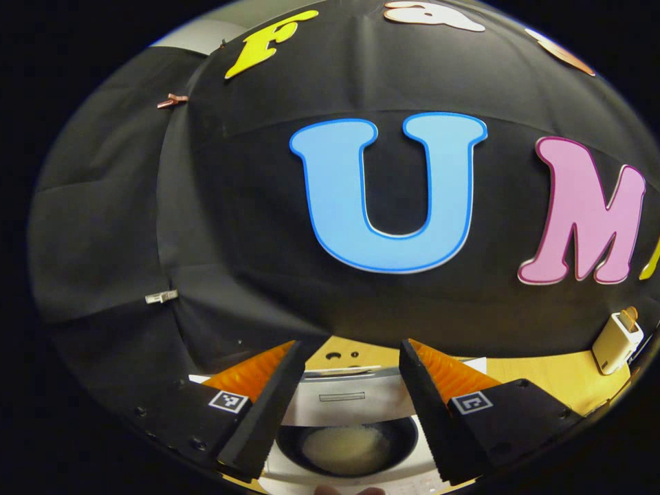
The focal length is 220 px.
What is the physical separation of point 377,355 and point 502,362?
0.377 m

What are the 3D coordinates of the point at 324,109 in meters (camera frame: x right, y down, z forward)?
(-0.018, -0.282, 0.324)

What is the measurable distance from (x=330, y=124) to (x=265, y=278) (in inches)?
17.49

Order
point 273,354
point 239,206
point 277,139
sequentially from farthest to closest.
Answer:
1. point 239,206
2. point 277,139
3. point 273,354

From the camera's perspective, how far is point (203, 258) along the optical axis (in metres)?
0.576

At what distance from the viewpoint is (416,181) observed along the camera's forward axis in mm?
317

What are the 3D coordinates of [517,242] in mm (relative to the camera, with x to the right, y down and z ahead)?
(317, -13, 275)

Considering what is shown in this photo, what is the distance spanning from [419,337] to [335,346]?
259 mm

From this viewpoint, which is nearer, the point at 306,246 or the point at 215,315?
the point at 306,246

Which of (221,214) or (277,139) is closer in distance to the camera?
(277,139)

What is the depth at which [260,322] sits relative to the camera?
0.628 m

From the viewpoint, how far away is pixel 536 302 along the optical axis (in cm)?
29.1

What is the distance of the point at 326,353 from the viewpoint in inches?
22.45

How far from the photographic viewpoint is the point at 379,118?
11.66 inches

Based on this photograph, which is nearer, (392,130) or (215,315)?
(392,130)

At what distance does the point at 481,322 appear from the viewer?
375 millimetres

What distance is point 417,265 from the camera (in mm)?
363

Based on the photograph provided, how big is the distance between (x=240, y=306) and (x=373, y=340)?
0.408 m

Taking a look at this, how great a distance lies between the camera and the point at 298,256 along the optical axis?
47.9 centimetres

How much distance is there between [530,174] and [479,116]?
0.132 metres

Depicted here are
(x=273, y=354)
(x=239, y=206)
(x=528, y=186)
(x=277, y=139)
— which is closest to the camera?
(x=273, y=354)

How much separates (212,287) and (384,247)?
52.3 cm

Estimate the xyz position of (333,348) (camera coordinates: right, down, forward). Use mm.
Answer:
(3, 337, 588)
